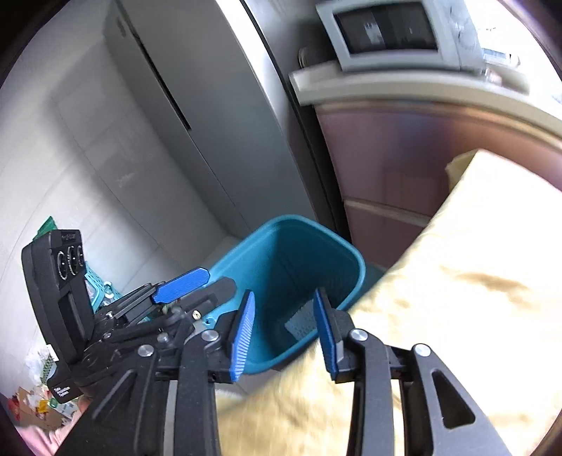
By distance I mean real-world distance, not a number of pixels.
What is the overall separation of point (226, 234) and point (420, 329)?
1527 millimetres

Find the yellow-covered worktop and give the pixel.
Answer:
(474, 280)

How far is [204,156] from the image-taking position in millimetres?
834

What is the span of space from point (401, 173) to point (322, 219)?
31.3cm

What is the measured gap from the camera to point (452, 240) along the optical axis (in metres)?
0.140

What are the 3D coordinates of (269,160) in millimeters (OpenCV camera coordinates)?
(-40, -245, 607)

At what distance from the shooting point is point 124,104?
767mm

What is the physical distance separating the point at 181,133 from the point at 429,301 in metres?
1.029

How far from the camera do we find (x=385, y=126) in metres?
0.386

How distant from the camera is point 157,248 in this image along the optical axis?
1.206m

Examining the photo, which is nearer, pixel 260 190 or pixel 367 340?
pixel 367 340

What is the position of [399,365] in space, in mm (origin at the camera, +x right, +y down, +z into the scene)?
(45, 47, 65)

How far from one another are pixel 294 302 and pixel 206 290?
0.296 metres

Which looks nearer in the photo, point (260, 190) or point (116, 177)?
point (260, 190)

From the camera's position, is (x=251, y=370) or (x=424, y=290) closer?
(x=424, y=290)

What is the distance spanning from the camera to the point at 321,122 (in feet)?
1.612

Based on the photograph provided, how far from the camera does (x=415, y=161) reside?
401 mm

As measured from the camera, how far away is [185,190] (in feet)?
4.055
